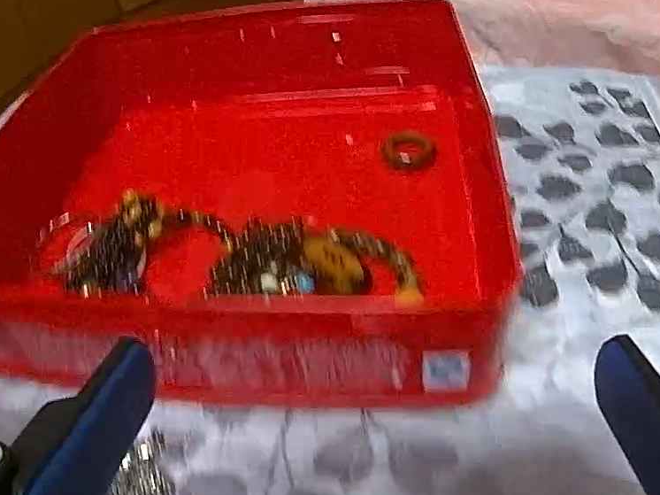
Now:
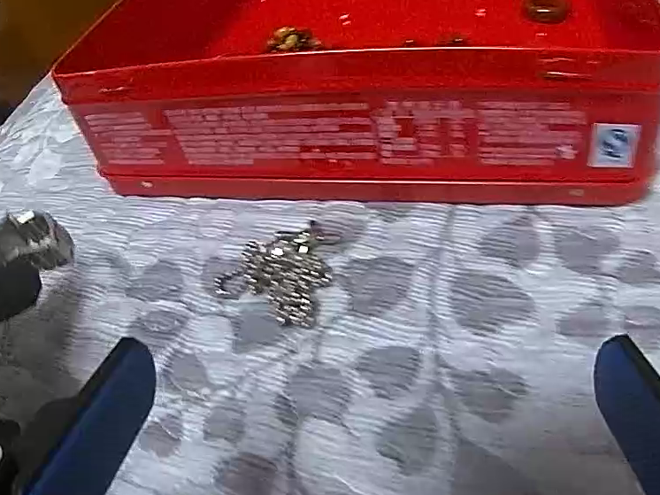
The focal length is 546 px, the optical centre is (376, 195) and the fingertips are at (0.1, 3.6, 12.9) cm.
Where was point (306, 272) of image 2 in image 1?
[151, 485]
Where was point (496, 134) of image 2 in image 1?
[324, 365]
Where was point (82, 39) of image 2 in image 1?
out of view
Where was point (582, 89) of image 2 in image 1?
[405, 329]
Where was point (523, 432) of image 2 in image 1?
out of view
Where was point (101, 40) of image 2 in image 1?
out of view
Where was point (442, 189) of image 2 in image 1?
[279, 400]
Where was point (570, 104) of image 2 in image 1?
[394, 341]
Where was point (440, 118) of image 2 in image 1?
[267, 355]
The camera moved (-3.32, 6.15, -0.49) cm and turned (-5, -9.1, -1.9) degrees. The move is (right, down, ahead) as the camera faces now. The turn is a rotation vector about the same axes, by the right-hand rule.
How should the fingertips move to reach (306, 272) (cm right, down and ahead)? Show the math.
In image 1: (151, 485)
Lens distortion: too large to triangulate
Estimated depth ≈ 19.0 cm
Right of the camera = (x - centre x) * depth / focal length = (306 - 376) * 19.0 / 546 = -2.4 cm
Down from the camera = (y - centre y) * depth / focal length = (272 - 195) * 19.0 / 546 = 2.7 cm
Offset = (right, down, depth) - fingertips = (-2.4, 2.7, 19.0) - (0.1, 3.6, 12.9) = (-2.5, -0.9, 6.1) cm
Would the fingertips close on that exact spot? no
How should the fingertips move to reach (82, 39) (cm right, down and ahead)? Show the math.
In image 1: out of view, so can't triangulate
Estimated depth ≈ 21.5 cm
Right of the camera ≈ -13.4 cm
Down from the camera ≈ -7.1 cm
Offset = (right, down, depth) - fingertips = (-13.4, -7.1, 21.5) - (0.1, 3.6, 12.9) = (-13.5, -10.7, 8.6) cm
Would the fingertips close on that exact spot? no
